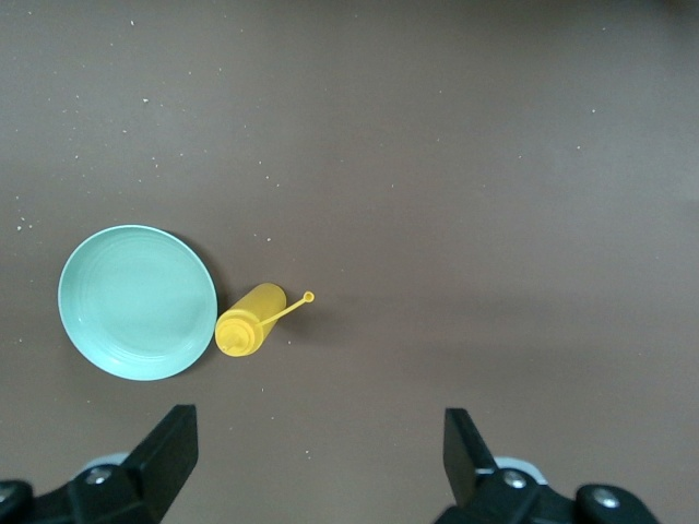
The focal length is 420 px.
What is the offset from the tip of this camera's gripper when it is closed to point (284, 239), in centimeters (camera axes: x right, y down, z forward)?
(-7.5, -9.1, 37.0)

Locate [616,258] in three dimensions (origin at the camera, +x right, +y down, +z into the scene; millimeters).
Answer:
(338, -8, 536)

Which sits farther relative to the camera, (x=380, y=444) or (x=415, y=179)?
(x=380, y=444)

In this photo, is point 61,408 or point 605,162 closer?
point 605,162

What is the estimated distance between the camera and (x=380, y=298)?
1.784 ft

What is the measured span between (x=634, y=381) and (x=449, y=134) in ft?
1.35

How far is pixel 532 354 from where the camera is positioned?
1.820 ft

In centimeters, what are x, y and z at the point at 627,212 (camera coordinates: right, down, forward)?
(34.6, -6.5, 52.8)

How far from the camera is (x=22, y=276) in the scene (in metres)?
0.54

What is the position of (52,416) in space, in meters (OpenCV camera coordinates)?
(-0.408, 0.208, 0.571)

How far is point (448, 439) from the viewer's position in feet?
0.47

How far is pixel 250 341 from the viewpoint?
0.40 metres

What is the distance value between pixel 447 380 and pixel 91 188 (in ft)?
1.70

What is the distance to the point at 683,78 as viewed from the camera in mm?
505

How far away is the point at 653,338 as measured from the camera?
1.810 feet

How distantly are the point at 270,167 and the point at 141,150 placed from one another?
16.1 cm

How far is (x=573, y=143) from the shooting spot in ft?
1.69

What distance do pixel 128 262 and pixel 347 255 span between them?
0.28 meters

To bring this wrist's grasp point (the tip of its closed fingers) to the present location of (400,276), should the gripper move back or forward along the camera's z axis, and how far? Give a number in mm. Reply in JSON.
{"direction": "forward", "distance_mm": 376}

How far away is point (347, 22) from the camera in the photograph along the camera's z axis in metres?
0.50

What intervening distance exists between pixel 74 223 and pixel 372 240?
379mm

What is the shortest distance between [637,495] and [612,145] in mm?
479

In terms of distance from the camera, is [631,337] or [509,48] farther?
[631,337]

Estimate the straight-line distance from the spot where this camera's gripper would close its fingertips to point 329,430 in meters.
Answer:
0.44

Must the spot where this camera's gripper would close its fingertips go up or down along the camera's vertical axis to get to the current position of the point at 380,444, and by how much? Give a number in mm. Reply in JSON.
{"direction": "down", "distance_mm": 187}
